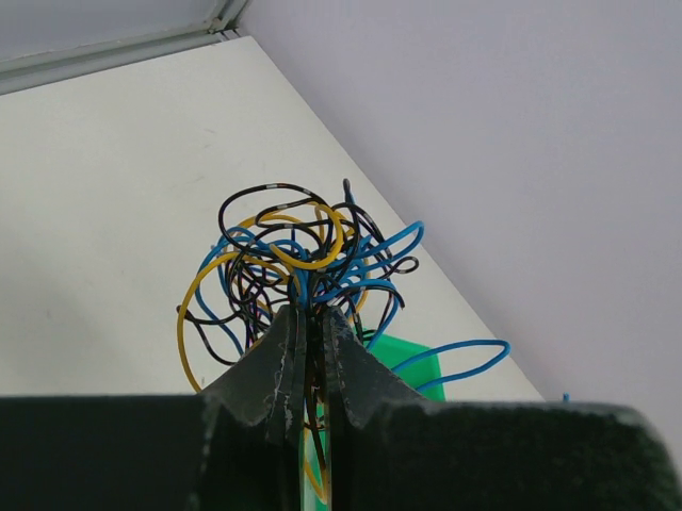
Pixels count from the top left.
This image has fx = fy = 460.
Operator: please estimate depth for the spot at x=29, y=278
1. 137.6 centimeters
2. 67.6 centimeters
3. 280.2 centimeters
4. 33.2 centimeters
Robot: 4
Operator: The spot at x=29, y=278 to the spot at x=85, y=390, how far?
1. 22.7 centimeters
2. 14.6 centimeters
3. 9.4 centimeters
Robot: 3
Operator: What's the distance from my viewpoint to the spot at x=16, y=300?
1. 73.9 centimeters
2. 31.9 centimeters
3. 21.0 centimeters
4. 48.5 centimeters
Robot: 2
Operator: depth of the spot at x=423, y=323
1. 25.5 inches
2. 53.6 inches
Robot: 1
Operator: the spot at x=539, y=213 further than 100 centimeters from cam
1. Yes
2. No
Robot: 2
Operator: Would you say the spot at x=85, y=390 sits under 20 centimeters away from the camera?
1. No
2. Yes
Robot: 1
